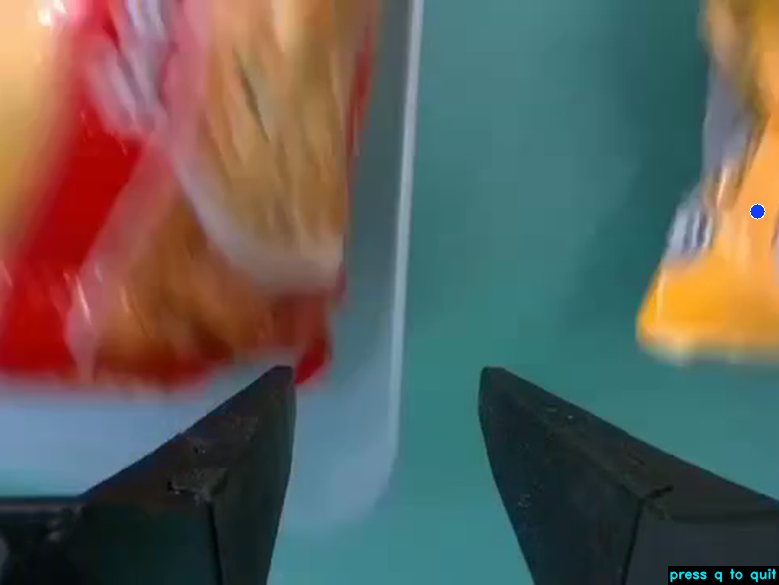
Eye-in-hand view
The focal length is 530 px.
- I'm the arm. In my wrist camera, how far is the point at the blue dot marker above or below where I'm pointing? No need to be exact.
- 4 cm up
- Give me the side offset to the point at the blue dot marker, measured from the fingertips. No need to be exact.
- 7 cm right
